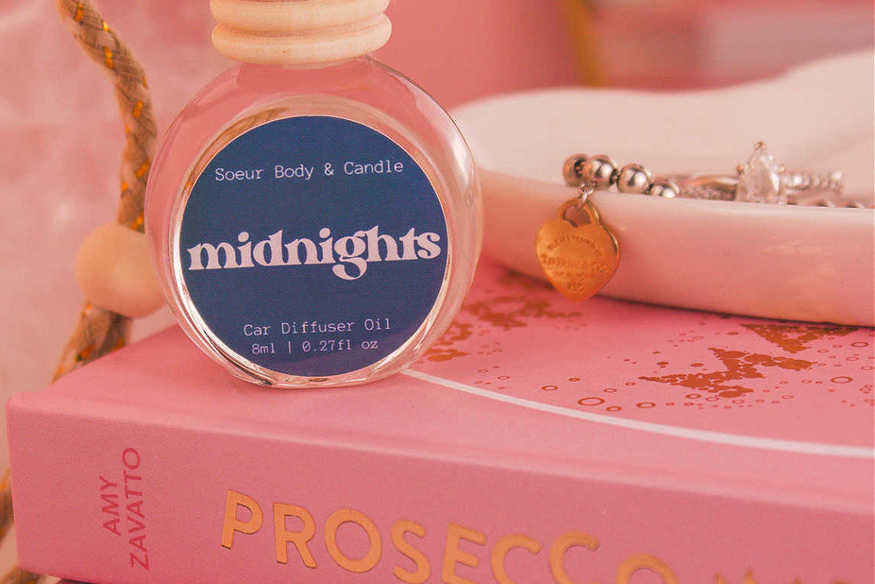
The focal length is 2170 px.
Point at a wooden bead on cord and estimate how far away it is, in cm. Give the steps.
Location: (117, 272)
Edge pixels: (93, 229), (143, 315)
Apparent size = sqrt((143 - 93)^2 + (315 - 229)^2) = 99 px
Physical size: about 1.3 cm
Depth = focal length * physical size / apparent size = 2170 * 1.3 / 99 = 28.5 cm
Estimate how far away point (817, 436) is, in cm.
24.7
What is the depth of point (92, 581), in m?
0.266
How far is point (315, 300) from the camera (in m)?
0.263
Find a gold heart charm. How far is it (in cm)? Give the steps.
Location: (577, 252)
Edge pixels: (570, 200), (582, 298)
Apparent size = sqrt((582 - 570)^2 + (298 - 200)^2) = 99 px
Physical size: about 1.3 cm
Depth = focal length * physical size / apparent size = 2170 * 1.3 / 99 = 28.5 cm
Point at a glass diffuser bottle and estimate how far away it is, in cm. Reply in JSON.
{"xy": [309, 152], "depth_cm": 26.0}
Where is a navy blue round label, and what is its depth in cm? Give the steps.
Location: (311, 246)
Edge pixels: (181, 233), (445, 258)
Apparent size = sqrt((445 - 181)^2 + (258 - 233)^2) = 265 px
Physical size: about 3.2 cm
Depth = focal length * physical size / apparent size = 2170 * 3.2 / 265 = 26.2 cm
